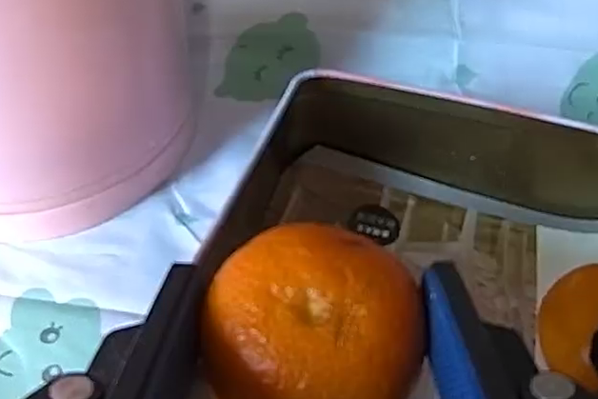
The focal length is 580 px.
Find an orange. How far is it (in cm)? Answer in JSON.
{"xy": [309, 311], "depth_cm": 9.9}
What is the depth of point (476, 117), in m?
0.198
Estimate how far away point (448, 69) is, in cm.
29.0
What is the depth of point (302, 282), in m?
0.102
